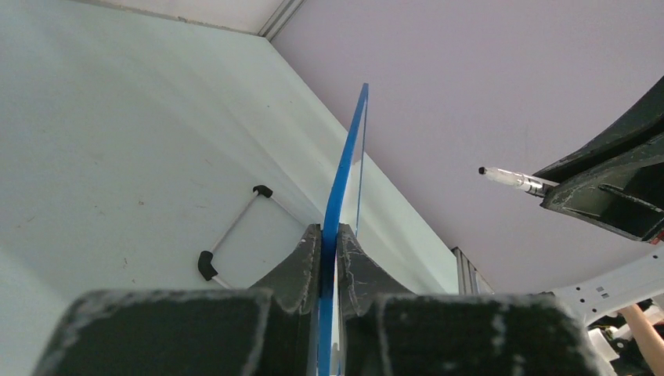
real distance the spot at (165, 117) to the spot at (218, 274): 19.2cm
range the spot at (63, 187) to the spot at (542, 41): 81.9cm
the spot at (441, 266) depth value: 71.9cm
the spot at (63, 187) depth (from camera): 24.6cm
est. distance the spot at (150, 49) to the spot at (401, 172): 60.0cm
the spot at (165, 117) z-depth: 37.3cm
the spot at (542, 41) z distance from camera: 68.2cm
the spot at (401, 172) z-depth: 85.1cm
